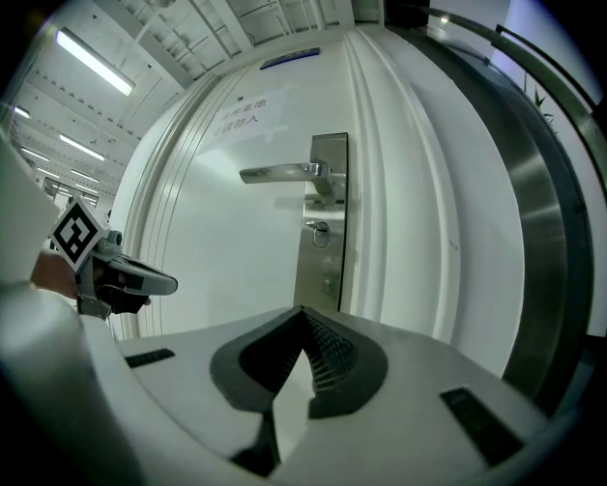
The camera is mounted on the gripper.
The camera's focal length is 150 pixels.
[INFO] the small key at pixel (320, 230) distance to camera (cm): 21.4
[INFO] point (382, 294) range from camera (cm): 15.5
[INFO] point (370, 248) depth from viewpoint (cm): 17.5
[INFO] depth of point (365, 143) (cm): 20.1
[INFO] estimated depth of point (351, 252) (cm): 19.6
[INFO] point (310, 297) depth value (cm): 20.3
